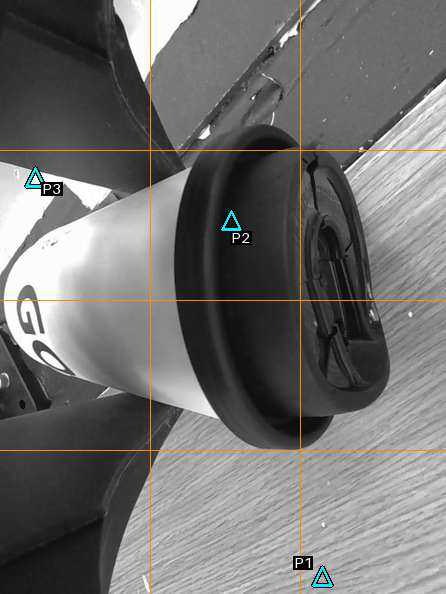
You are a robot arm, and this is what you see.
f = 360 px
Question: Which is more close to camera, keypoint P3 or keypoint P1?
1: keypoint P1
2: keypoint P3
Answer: 1: keypoint P1

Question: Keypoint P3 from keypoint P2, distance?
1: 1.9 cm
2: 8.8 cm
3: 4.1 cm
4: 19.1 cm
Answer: 4: 19.1 cm

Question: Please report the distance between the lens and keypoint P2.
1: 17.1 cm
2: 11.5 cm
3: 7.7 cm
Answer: 3: 7.7 cm

